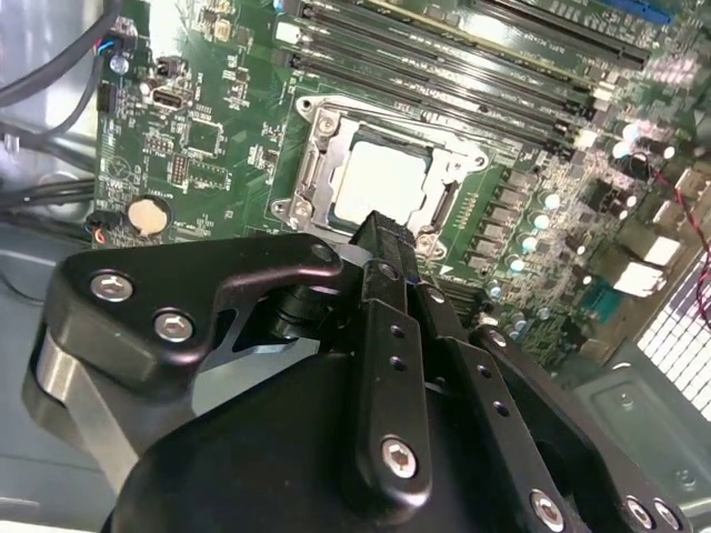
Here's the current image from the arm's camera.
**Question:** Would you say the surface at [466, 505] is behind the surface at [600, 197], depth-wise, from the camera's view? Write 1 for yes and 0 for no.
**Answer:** 0

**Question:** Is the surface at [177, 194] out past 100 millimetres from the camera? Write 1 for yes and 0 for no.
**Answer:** 1

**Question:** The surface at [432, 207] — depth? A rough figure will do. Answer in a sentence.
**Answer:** I'd say 239 millimetres.

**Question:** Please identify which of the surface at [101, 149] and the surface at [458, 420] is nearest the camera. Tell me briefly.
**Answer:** The surface at [458, 420], it seems.

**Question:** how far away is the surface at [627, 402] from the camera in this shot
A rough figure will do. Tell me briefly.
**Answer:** 227 millimetres or so.

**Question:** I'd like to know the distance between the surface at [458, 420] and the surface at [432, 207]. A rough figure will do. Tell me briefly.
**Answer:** Approximately 166 millimetres.

